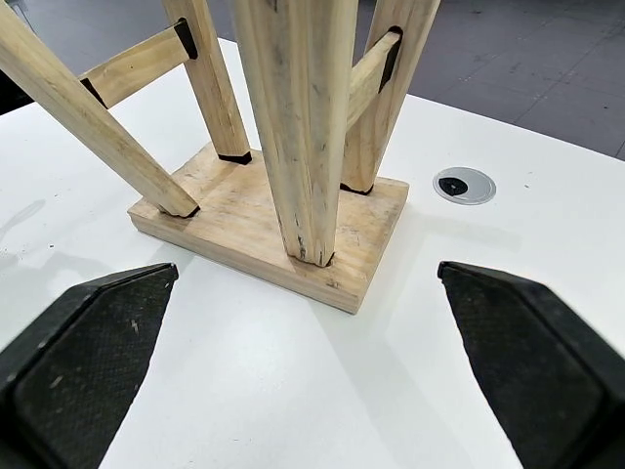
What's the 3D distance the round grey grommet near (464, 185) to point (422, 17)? 17.8 cm.
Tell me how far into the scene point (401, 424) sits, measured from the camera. 18.1 cm.
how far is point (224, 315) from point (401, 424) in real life 14.6 cm.
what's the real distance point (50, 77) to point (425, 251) 28.1 cm.
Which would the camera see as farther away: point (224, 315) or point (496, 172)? Point (496, 172).
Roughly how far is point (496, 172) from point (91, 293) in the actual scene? 36.1 cm.
